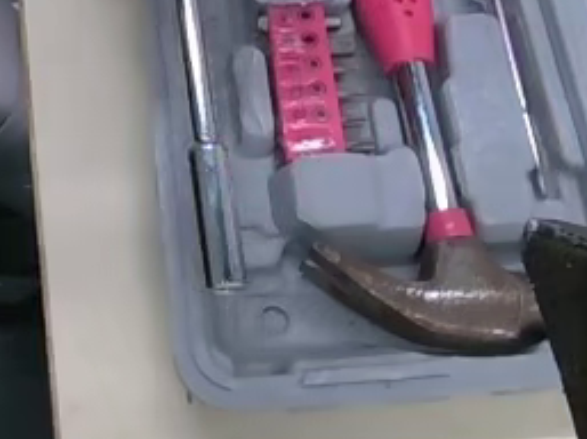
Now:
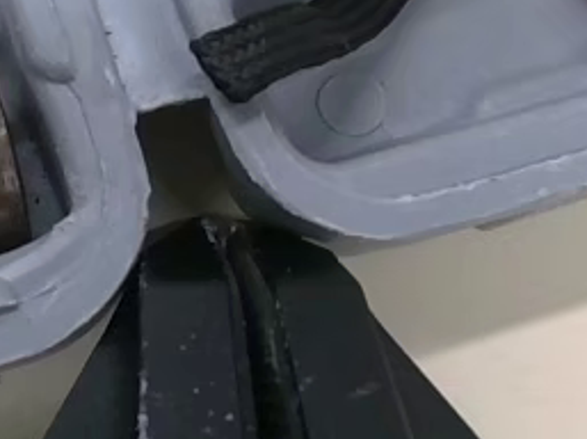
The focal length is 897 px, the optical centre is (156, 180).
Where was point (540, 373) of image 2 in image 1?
out of view
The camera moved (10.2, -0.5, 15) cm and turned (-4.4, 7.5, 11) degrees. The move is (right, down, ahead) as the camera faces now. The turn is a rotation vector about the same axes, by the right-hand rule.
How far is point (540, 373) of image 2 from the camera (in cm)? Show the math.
In image 1: out of view, so can't triangulate
Estimated depth ≈ 9.9 cm
